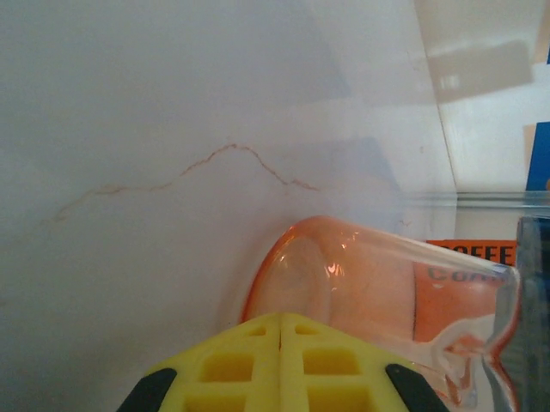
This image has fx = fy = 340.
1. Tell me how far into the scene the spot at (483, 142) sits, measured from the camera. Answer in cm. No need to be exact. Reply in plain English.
Along the camera's viewing axis, the spot at (483, 142) is 57 cm out.
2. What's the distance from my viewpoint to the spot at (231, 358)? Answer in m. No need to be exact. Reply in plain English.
The spot at (231, 358) sits 0.07 m from the camera.
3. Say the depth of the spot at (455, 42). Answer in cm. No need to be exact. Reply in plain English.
The spot at (455, 42) is at a depth of 40 cm.
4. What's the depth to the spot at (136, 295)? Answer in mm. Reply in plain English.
The spot at (136, 295) lies at roughly 89 mm from the camera.
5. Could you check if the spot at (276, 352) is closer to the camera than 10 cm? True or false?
True.
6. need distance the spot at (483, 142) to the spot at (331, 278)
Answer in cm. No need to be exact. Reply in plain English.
A straight line from the spot at (483, 142) to the spot at (331, 278) would be 53 cm long.
